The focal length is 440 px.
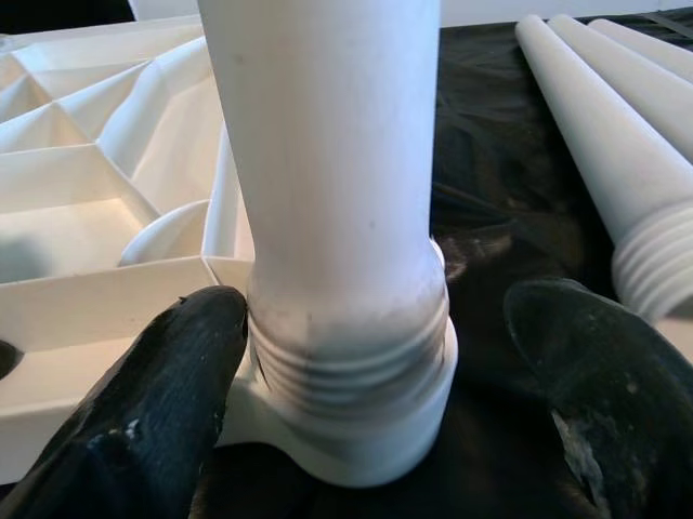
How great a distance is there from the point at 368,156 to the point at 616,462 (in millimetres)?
58

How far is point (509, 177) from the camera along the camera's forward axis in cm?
21.7

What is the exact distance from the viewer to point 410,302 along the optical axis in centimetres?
7.9

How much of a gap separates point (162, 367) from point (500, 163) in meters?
0.206

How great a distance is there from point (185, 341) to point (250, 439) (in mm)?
47

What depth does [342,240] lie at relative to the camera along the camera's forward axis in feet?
0.225

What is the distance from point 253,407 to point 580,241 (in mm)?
141

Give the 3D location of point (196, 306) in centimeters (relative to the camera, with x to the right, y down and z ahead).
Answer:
(-2.9, 1.0, 8.3)

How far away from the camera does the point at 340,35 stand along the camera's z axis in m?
0.053

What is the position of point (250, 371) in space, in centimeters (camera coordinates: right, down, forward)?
(-2.1, 2.6, 9.7)

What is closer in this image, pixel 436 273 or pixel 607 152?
pixel 436 273

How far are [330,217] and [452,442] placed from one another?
0.241 ft

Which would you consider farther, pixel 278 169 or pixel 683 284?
pixel 683 284

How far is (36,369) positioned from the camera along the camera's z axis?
0.126 metres

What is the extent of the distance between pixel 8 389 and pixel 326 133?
0.403 feet

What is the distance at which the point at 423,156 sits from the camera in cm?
6.9

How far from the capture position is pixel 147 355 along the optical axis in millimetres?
68

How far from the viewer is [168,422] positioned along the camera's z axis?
0.064 m

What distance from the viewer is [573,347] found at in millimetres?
76

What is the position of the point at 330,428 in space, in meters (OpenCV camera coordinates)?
(-0.003, 0.037, 0.093)

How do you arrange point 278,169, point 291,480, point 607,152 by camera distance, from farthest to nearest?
point 607,152 → point 291,480 → point 278,169

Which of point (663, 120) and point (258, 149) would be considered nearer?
point (258, 149)

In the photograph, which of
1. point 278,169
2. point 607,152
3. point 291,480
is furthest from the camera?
point 607,152
